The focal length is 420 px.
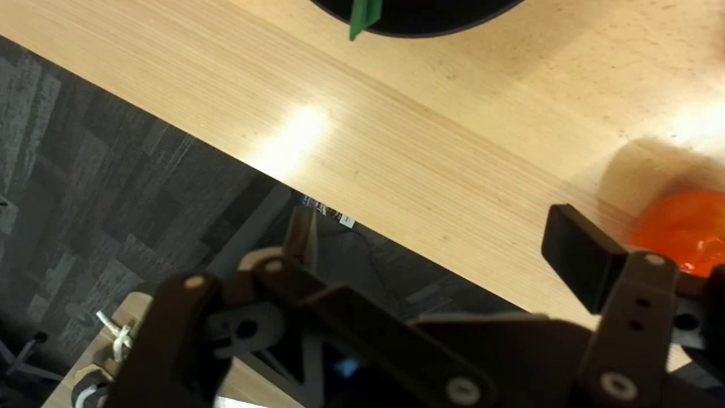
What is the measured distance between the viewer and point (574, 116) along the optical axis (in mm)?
269

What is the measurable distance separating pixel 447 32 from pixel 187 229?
1.758 metres

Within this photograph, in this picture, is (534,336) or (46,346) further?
(46,346)

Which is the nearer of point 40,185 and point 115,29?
point 115,29

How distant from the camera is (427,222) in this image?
34.6 centimetres

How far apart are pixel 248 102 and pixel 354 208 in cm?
12.3

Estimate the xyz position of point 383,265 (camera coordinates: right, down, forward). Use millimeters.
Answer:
(72, 218, 1528)

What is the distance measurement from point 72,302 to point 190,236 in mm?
1283

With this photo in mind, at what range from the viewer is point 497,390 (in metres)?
0.075

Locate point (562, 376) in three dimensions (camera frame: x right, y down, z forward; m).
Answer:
(0.037, 0.032, 0.077)

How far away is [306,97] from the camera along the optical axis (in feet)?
1.032

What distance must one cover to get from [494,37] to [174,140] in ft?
4.832

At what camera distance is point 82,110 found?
156.4 cm

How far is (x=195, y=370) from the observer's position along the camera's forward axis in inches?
3.04

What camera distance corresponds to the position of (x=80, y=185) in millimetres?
1813

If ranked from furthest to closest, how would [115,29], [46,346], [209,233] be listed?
[46,346] → [209,233] → [115,29]

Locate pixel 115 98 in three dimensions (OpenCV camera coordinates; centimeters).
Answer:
(-88.5, -38.5, 148.4)

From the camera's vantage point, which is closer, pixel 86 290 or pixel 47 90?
pixel 47 90

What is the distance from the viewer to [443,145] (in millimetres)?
305

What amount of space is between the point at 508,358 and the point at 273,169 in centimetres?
30.4

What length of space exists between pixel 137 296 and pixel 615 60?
90.1 centimetres

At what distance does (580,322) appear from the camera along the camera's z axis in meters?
0.360

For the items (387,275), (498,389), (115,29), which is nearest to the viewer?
(498,389)
